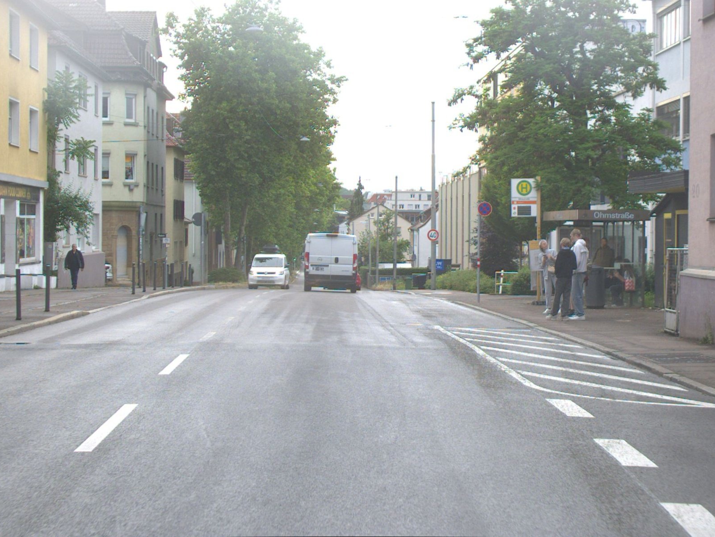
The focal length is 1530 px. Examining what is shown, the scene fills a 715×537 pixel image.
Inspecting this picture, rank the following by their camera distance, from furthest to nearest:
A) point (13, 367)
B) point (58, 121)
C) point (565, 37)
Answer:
point (58, 121)
point (565, 37)
point (13, 367)

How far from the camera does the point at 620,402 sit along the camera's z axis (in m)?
15.7

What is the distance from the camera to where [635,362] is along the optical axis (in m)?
21.2

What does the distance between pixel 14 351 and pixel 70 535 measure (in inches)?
517

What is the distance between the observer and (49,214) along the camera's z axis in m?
54.4

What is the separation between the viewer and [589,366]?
20.7m

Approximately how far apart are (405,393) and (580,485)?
5384mm

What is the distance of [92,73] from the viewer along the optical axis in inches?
2486

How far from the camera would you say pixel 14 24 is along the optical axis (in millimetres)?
46699

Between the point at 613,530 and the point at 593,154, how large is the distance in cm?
3516

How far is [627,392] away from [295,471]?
767cm

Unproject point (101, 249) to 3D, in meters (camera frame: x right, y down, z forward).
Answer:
(-11.06, -0.79, 66.06)

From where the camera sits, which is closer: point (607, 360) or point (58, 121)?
point (607, 360)

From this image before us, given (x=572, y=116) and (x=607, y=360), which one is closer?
(x=607, y=360)

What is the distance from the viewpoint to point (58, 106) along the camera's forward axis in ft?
178

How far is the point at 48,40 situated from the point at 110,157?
16.0 metres

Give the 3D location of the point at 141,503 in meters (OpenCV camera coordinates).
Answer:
(-1.23, 1.33, 8.73)

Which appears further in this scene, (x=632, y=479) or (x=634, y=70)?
(x=634, y=70)

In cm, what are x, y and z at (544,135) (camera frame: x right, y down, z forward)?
(533, -376, 4361)

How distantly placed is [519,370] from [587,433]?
634cm

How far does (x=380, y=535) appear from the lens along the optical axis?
797 cm

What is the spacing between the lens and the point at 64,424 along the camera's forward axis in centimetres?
1238

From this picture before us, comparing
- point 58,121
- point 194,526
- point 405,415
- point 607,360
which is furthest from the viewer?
point 58,121
